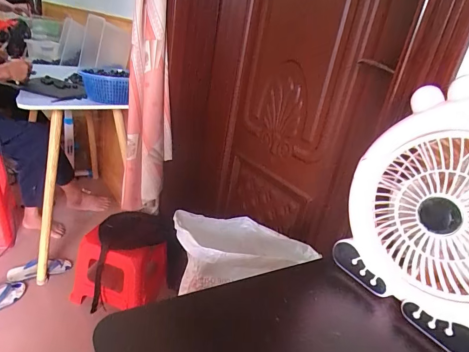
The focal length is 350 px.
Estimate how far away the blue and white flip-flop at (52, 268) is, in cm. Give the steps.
Edges: (6, 275), (72, 262)
True span ≈ 28.5 cm
Span in pixels = √((72 − 6)² + (275 − 262)²) = 67 px
Depth = focal length × true span ÷ span in pixels = 350 × 28.5 ÷ 67 = 148.9 cm
